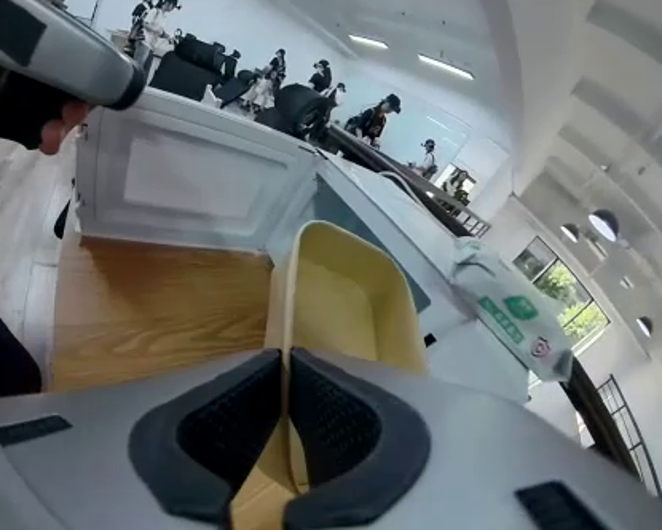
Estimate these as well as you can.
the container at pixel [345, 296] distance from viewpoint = 8 in
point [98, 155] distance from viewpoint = 8 in
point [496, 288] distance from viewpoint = 9 in
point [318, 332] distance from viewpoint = 7 in
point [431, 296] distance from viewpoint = 11 in
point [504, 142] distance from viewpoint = 157 in
